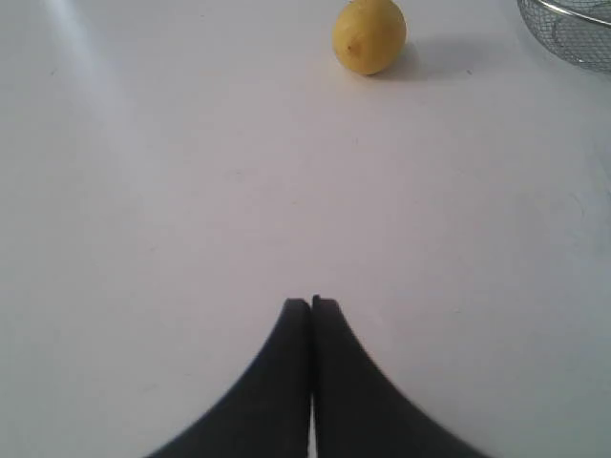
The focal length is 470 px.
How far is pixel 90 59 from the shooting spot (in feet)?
1.470

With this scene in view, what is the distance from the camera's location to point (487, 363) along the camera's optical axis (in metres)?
0.223

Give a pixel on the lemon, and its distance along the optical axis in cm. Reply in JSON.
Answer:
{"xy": [369, 35], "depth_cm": 34.9}

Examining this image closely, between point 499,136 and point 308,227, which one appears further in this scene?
point 499,136

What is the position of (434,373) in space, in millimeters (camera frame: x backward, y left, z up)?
(-222, -61, -78)

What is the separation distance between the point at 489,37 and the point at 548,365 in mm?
302

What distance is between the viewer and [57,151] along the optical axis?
0.356m

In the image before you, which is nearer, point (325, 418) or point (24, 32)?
point (325, 418)

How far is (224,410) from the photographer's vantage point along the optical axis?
2.78 inches

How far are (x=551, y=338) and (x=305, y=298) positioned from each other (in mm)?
122

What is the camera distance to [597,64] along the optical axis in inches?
14.54

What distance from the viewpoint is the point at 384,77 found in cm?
39.0

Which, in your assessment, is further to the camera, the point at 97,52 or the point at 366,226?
the point at 97,52

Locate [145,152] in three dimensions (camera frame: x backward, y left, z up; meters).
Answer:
(-0.349, 0.117, 0.041)

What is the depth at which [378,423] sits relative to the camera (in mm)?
67

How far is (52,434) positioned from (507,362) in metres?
0.213

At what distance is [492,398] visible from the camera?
0.212m

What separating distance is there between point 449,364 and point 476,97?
220mm
